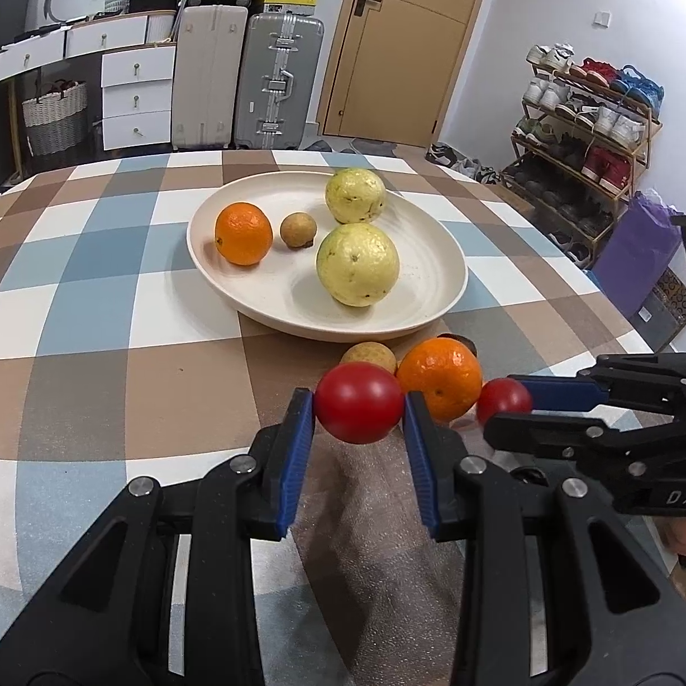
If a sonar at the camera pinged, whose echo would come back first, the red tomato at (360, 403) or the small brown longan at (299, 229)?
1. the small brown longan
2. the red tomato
2. the red tomato

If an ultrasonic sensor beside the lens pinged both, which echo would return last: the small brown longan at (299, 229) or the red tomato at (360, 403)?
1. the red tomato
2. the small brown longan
2. the small brown longan

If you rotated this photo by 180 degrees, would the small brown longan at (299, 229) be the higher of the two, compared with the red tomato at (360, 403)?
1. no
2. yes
1. no

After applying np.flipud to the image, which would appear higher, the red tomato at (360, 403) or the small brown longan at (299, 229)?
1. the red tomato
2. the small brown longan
1. the red tomato

